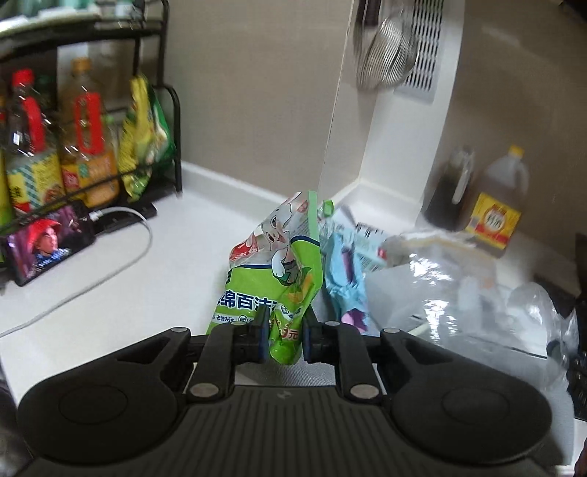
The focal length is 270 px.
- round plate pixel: Round plate not visible.
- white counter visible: Yes.
